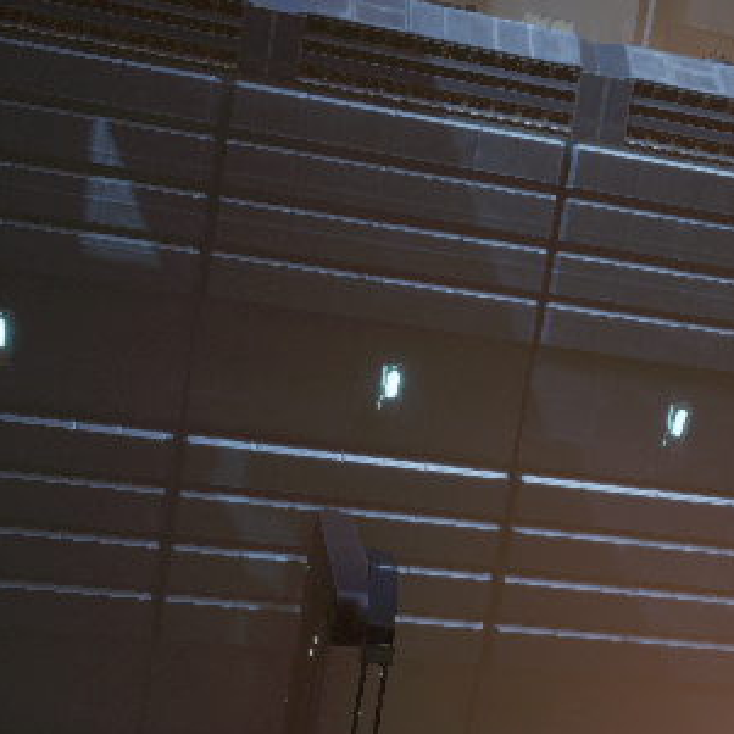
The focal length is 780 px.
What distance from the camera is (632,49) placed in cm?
1438

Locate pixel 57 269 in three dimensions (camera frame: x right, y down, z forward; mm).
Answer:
(-5038, -1614, 12634)

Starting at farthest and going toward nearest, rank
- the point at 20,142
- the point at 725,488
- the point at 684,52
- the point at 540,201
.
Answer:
the point at 684,52 → the point at 725,488 → the point at 540,201 → the point at 20,142

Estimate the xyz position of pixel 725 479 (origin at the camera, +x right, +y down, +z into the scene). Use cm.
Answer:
(685, 211, 1503)

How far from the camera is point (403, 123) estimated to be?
42.7 ft

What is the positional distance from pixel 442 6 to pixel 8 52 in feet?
26.0

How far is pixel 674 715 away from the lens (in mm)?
15613

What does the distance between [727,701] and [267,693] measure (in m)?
9.05

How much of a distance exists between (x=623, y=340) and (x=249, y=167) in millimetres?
7280

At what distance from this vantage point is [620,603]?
48.8 feet

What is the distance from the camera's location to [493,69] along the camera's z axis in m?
13.6

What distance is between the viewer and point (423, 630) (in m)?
14.4

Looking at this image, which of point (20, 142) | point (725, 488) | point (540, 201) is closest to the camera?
point (20, 142)

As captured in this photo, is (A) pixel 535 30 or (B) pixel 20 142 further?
(A) pixel 535 30

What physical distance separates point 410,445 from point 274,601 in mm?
3700

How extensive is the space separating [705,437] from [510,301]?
4.74 m

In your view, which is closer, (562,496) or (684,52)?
(562,496)

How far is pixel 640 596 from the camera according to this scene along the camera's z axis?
1490 centimetres

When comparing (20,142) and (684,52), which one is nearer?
(20,142)

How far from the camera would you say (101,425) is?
13.2 m

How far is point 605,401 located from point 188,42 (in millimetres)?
9720

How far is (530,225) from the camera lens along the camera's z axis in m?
13.6

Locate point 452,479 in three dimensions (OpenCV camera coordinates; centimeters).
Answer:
(153, 197, 1406)
